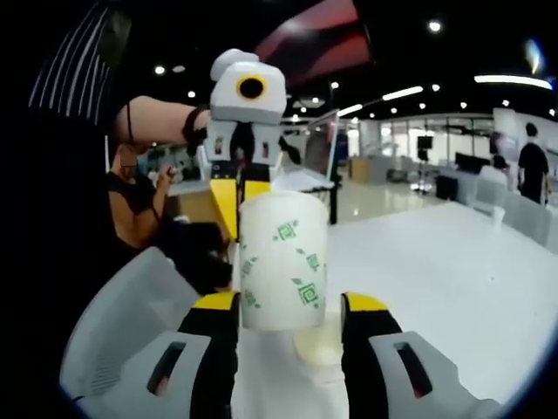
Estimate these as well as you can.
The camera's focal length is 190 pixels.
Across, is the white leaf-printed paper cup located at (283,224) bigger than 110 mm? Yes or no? no
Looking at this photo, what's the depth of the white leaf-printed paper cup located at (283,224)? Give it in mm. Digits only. 109
